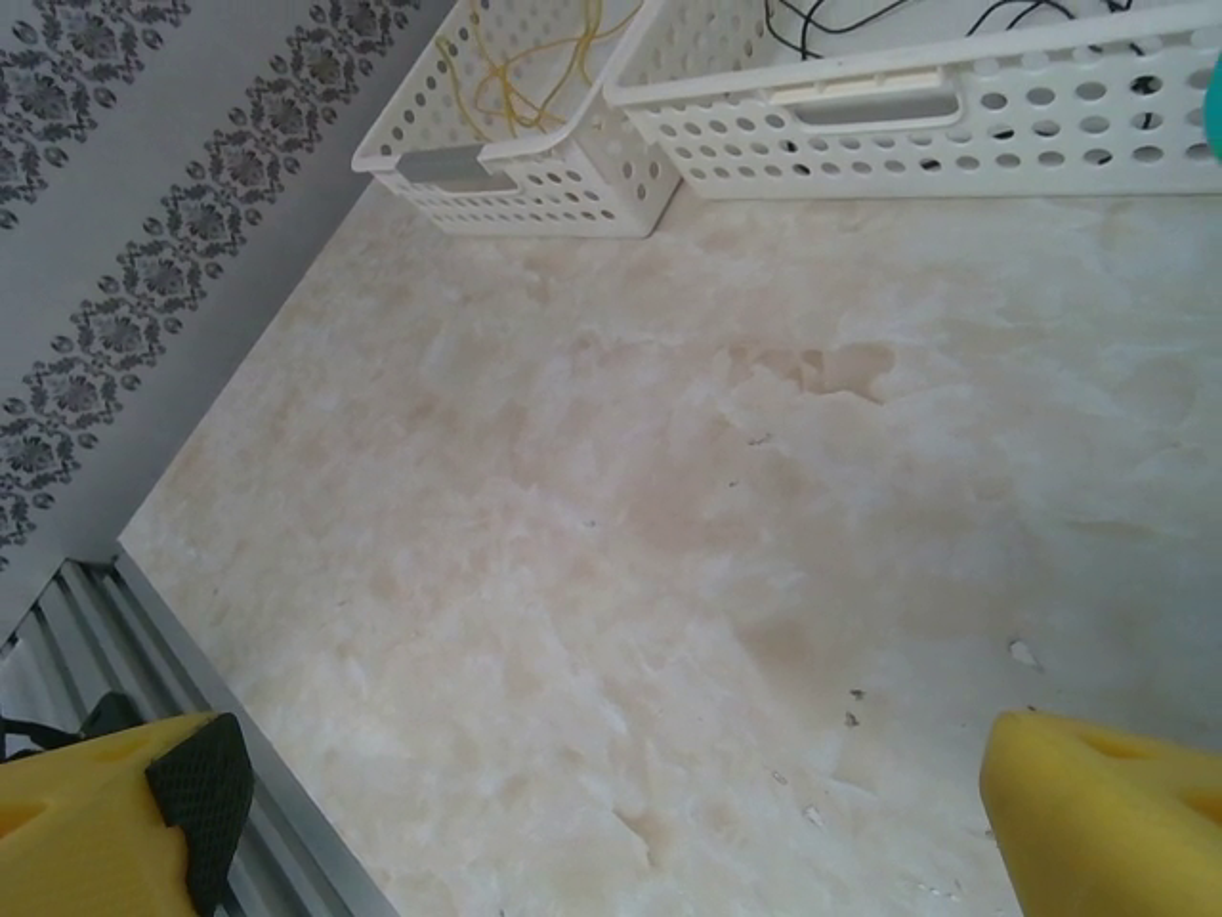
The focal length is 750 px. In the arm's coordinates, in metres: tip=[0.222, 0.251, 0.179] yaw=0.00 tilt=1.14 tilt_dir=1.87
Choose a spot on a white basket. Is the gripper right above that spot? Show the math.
White basket: at (1051, 106)
Going straight down, the gripper lands at: (929, 875)
Gap right in the image ≈ 0.103 m
Gap up in the image ≈ 0.213 m
Image right, in the arm's axes = (cos(yaw), sin(yaw)) = (cos(0.00), sin(0.00)) = (1.000, 0.000)
Image up, in the arm's axes = (-sin(yaw), cos(yaw)) = (0.000, 1.000)
Move = gap right * image right + gap up * image up = 0.103 * (1.000, 0.000) + 0.213 * (0.000, 1.000) = (0.103, 0.213) m
New position = tip + move = (0.222, 0.251) + (0.103, 0.213) = (0.325, 0.464) m
Length of the move = sqrt(0.103^2 + 0.213^2) = 0.237 m
Lined up (within 0.02 m)? 0.237 >= 0.02, so no
